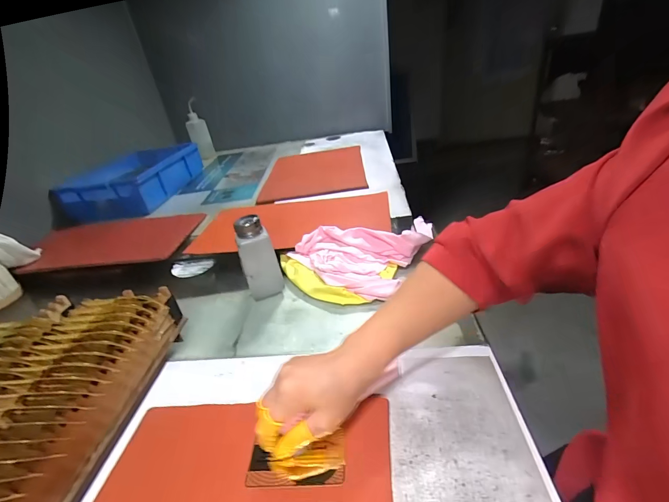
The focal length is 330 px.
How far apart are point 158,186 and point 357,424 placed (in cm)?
85.6

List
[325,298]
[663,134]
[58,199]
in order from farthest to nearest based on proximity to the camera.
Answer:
[58,199]
[325,298]
[663,134]

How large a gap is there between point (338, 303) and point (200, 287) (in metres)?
0.30

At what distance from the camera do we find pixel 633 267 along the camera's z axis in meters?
0.17

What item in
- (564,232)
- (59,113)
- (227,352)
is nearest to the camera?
(564,232)

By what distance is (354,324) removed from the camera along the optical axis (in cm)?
44.9

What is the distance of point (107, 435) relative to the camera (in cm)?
32.9

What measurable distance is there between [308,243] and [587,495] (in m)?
0.46

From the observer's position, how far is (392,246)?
55.5 cm

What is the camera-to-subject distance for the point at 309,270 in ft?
1.80

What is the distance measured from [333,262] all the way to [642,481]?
40.2cm

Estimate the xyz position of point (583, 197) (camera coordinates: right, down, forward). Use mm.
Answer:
(182, -39, 240)

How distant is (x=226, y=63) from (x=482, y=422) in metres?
1.17

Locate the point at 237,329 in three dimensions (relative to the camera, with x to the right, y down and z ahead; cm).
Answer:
(-14.2, 11.5, 47.9)

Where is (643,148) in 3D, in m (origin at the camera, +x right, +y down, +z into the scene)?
(0.174, -0.058, 0.185)

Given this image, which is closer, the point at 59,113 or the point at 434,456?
the point at 434,456

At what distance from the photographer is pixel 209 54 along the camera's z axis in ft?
3.49

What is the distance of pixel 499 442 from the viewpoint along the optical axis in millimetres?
290

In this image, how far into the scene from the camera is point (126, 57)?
4.073 feet

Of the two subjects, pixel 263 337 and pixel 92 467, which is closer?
pixel 92 467

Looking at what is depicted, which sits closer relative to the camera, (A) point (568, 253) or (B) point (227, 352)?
(A) point (568, 253)

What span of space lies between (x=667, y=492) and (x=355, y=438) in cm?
20.9

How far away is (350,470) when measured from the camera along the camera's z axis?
0.28 meters
